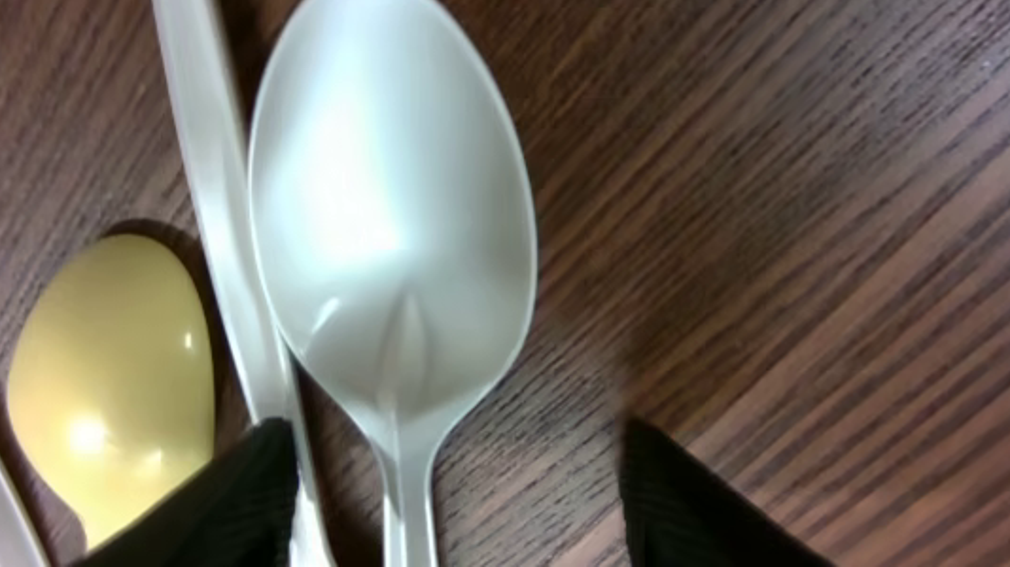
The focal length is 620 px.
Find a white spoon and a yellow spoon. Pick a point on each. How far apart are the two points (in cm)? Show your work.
White spoon: at (390, 188), depth: about 8.3 cm
Yellow spoon: at (108, 394), depth: about 9.1 cm
Difference in the image plane: about 5.3 cm
Depth difference = 9.1 - 8.3 = 0.8 cm
Total distance = sqrt(difference in the image plane^2 + depth difference^2) = sqrt(5.3^2 + 0.8^2) = 5.4 cm
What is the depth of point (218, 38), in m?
0.082
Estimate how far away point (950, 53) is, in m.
0.074
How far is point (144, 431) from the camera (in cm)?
9.3
